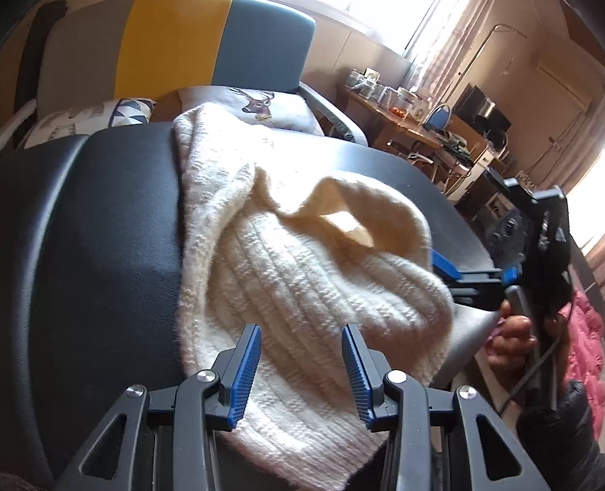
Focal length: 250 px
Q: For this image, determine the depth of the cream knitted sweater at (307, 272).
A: roughly 7.7 inches
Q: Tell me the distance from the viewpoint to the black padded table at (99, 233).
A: roughly 8.3 inches
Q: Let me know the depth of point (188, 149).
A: roughly 11.9 inches
